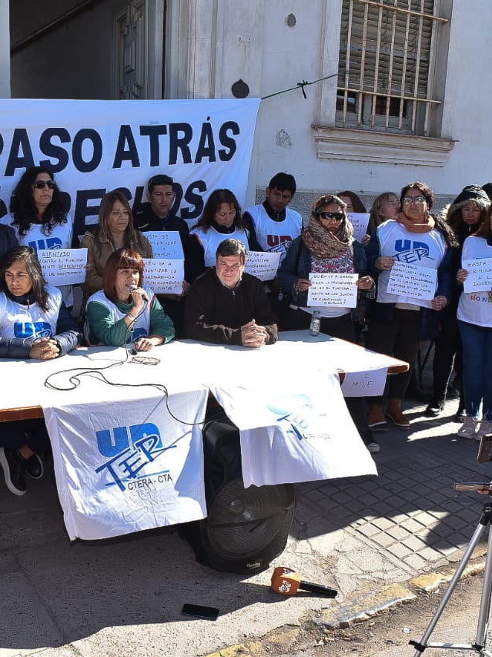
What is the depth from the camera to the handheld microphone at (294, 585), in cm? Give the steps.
Edges: (274, 569), (336, 597)
Physical span parallel to the image plane ≈ 32.8 cm
Apparent span = √((336 - 274)² + (597 - 569)²) = 68 px
Focal length ≈ 700 px
Depth = focal length × physical span / apparent span = 700 × 32.8 / 68 = 337.6 cm
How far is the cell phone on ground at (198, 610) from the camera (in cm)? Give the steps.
Edges: (181, 609), (219, 615)
Physical span parallel to the image plane ≈ 17.4 cm
Apparent span = √((219 - 181)² + (615 - 609)²) = 38 px
Depth = focal length × physical span / apparent span = 700 × 17.4 / 38 = 320.5 cm
